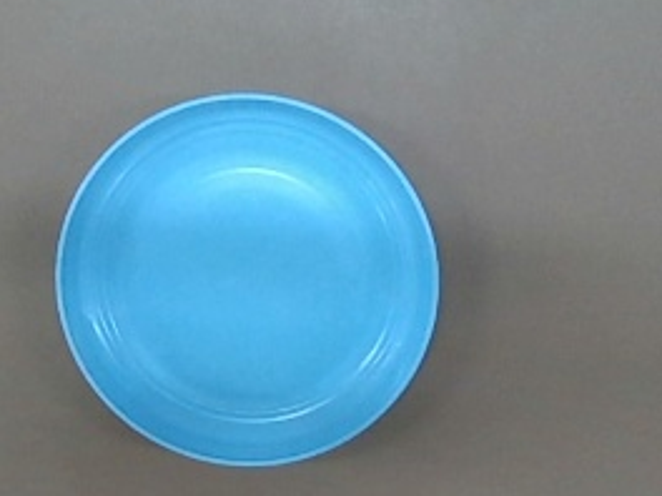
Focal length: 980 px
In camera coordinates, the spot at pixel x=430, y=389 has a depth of 54 cm.
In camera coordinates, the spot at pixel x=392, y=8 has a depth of 50 cm.
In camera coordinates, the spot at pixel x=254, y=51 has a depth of 50 cm.
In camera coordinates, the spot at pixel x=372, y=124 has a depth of 51 cm.
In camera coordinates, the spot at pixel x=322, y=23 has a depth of 50 cm.
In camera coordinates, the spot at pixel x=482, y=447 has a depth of 55 cm.
